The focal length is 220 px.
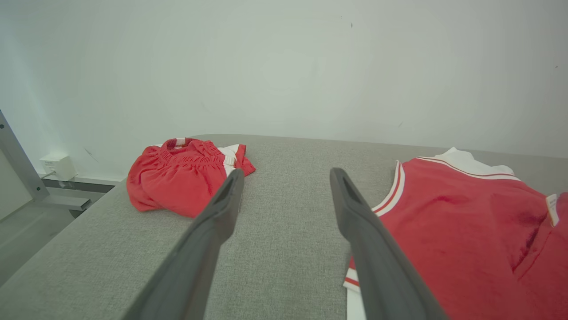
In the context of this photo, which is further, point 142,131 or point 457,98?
point 142,131

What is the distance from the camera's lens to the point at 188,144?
38.6cm

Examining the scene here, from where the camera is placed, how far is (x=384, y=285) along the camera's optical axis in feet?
0.199

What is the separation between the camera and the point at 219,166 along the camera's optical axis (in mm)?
302

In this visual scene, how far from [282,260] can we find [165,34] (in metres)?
0.646

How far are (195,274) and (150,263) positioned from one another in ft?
0.675

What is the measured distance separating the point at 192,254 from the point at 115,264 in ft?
0.739

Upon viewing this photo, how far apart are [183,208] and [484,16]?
0.773 m

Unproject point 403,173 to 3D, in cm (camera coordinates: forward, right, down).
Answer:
(33.2, 18.5, 0.6)

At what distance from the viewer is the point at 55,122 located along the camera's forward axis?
0.694 metres

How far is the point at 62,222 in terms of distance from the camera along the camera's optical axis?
690 millimetres

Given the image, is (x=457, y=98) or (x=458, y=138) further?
(x=458, y=138)

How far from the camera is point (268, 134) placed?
0.664 metres

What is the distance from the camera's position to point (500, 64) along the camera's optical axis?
531mm

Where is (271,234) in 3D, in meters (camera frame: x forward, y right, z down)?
(0.246, -0.014, 0.075)

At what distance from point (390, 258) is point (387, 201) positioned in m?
0.248

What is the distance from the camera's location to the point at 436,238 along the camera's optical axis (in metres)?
0.227

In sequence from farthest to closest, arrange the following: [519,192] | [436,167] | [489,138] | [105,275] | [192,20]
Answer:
[489,138], [192,20], [436,167], [519,192], [105,275]

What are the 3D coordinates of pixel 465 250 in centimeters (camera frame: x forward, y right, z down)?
(20.9, 18.2, 8.2)

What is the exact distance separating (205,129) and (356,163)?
0.485 meters

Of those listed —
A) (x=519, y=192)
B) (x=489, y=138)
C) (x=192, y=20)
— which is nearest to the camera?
(x=519, y=192)

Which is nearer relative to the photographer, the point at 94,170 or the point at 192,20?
the point at 192,20

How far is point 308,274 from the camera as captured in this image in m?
0.210
